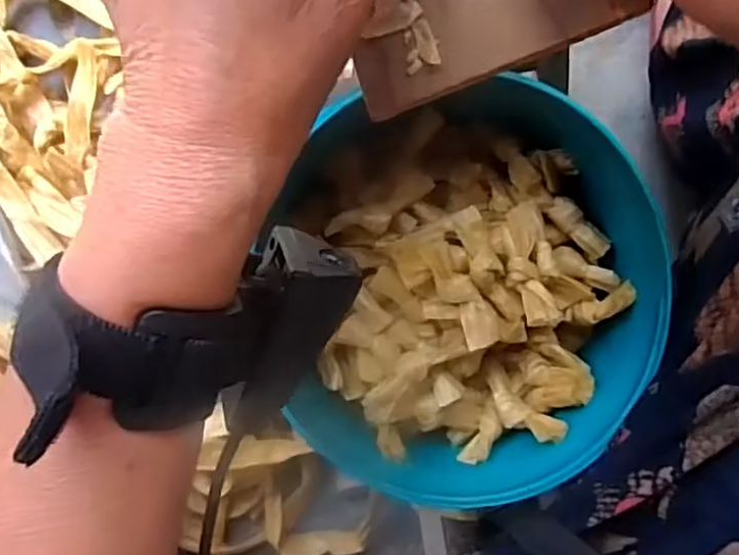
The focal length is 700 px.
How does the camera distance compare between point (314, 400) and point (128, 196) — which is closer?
point (128, 196)

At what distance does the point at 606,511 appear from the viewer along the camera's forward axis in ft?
1.18

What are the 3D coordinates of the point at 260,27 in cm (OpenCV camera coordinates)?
(-2.6, -5.9, 16.7)

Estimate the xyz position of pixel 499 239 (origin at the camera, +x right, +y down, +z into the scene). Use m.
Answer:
(0.090, -0.026, 0.480)

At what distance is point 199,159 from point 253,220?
0.075 feet

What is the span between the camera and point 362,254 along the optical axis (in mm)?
504

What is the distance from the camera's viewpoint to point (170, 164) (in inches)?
6.99

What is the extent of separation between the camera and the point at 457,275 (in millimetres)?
468

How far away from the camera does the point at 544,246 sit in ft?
1.55

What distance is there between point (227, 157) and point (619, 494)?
11.25 inches

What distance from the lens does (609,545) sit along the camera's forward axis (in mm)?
397

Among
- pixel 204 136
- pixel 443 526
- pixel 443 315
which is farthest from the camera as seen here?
pixel 443 526

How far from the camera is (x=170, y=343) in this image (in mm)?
189

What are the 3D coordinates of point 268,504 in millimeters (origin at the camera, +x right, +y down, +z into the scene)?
(-97, 218, 679)

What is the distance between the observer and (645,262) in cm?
44.7

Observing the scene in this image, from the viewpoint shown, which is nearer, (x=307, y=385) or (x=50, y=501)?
(x=50, y=501)

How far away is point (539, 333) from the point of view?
0.51 metres

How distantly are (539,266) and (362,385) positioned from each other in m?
0.15

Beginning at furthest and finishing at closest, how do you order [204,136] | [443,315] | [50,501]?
[443,315] → [50,501] → [204,136]

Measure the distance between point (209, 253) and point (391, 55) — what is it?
97 millimetres

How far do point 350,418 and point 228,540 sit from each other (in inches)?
11.19

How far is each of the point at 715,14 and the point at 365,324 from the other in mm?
344

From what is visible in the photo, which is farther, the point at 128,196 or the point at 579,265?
the point at 579,265
